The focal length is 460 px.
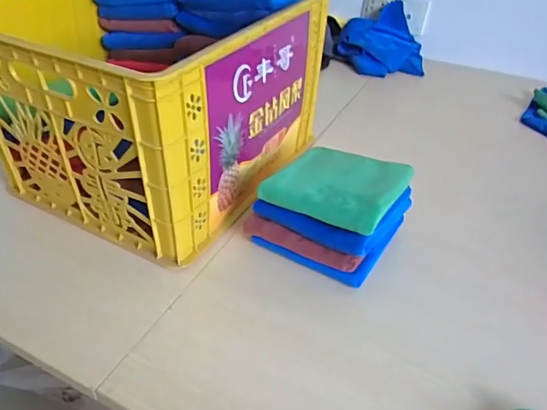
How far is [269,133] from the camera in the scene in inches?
29.86

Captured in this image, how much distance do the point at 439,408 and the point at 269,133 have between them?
0.466 m

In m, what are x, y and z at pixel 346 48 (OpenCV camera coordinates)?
(0.212, -0.453, 1.372)

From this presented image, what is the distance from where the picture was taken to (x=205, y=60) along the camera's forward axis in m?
0.543

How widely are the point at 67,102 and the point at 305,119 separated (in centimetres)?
46.9

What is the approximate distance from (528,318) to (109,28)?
86.9 centimetres

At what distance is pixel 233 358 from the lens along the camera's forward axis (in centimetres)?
52.1

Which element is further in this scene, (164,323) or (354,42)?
(354,42)

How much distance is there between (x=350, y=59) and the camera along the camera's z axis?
1354mm

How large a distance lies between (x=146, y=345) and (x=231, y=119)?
0.316 m

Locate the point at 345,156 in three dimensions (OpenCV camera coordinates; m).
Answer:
(0.108, -0.072, 0.703)

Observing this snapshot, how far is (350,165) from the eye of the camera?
2.248ft

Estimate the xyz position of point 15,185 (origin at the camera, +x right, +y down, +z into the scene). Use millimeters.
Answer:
(-437, -33, 766)

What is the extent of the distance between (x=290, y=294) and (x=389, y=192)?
0.631 ft

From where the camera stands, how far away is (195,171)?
605mm

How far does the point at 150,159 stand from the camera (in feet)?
1.817

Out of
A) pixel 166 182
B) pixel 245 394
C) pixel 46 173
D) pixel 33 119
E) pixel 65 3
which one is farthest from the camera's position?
pixel 65 3

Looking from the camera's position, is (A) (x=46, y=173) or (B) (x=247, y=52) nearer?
(B) (x=247, y=52)

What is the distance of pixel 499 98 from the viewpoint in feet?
4.000

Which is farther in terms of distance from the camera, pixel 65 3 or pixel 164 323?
pixel 65 3

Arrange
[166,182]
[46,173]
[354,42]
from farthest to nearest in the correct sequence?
[354,42] > [46,173] > [166,182]

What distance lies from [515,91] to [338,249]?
0.905 meters

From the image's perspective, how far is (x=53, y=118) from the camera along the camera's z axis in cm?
61.2
